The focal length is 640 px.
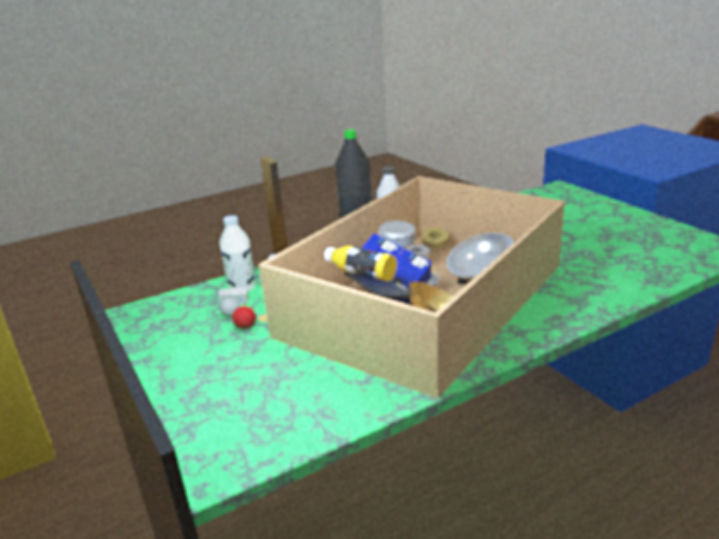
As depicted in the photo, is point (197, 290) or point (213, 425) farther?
point (197, 290)

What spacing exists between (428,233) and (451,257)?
0.145 metres

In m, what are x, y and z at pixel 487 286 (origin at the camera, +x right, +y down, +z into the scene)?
(0.240, 0.032, 1.197)

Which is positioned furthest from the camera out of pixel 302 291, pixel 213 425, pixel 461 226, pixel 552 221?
pixel 461 226

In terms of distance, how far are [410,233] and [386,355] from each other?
0.388 m

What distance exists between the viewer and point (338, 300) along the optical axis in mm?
1175

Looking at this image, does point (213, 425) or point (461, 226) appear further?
point (461, 226)

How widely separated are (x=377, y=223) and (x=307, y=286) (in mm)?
409

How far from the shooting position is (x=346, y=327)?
1191 mm

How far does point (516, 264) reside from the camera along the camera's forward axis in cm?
130.0

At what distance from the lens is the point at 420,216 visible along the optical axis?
173.0 cm

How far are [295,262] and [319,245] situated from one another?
0.262ft

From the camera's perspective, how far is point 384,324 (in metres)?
1.129

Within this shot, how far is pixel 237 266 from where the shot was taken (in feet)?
4.930

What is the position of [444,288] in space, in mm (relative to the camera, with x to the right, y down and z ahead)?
(197, 44, 1483)

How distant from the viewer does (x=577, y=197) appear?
1956mm

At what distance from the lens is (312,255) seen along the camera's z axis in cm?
138.5

